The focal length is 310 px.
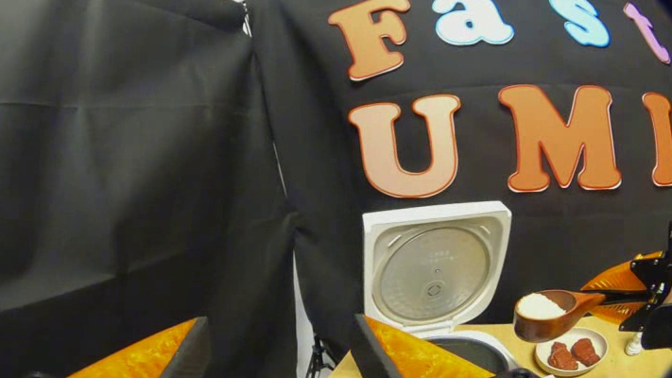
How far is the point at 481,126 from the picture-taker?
0.75 metres

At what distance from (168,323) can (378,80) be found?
96.2 centimetres

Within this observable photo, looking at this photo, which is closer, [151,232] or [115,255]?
[115,255]

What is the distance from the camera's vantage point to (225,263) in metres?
0.77

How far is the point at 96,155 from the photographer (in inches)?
18.28

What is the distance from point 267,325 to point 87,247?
0.71 m

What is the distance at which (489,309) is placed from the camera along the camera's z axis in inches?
30.53

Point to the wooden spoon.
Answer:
(571, 305)

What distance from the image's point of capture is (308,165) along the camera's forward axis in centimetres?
104.1

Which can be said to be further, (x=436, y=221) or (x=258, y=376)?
(x=258, y=376)

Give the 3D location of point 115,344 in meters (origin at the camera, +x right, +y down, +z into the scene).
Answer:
(-0.444, 0.377, 0.428)

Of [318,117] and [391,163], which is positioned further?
[318,117]

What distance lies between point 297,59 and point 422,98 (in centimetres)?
49.6

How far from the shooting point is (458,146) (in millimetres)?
791

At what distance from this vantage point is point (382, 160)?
0.91 metres

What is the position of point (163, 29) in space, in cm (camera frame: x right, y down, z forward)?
(-47.4, -54.4, 66.2)

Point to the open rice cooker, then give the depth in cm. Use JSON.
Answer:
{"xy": [435, 282], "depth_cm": 45.6}

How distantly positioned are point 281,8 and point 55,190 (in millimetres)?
1099

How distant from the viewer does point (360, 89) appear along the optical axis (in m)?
0.92
